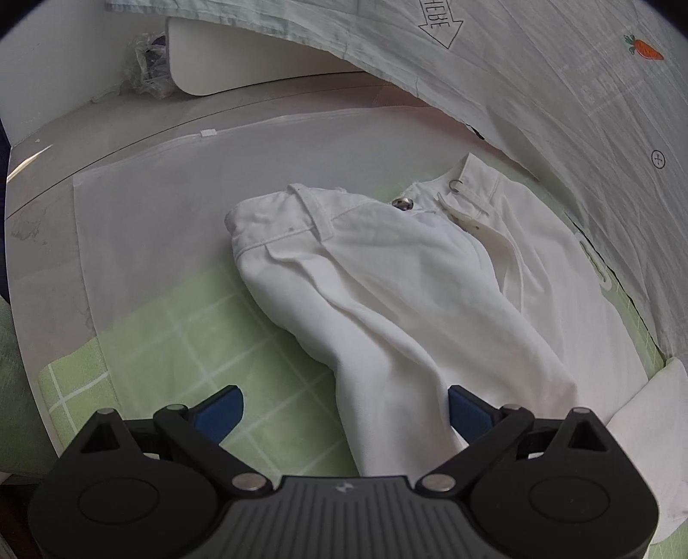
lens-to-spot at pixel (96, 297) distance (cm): 17.2
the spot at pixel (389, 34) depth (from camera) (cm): 28.9
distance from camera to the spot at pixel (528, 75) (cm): 30.1
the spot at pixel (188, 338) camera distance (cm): 18.1
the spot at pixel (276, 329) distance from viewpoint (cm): 19.9
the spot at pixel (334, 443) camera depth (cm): 17.8
